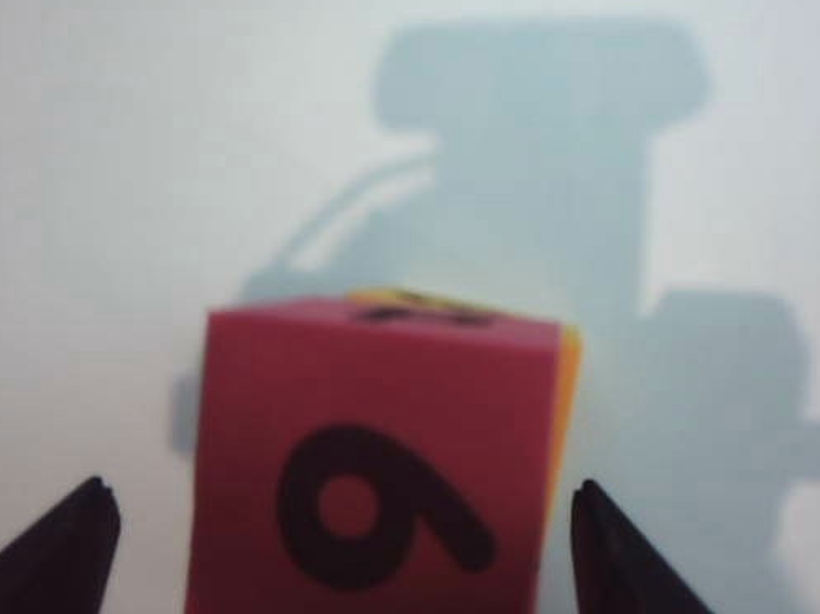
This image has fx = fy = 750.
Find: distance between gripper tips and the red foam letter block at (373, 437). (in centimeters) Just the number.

0.9

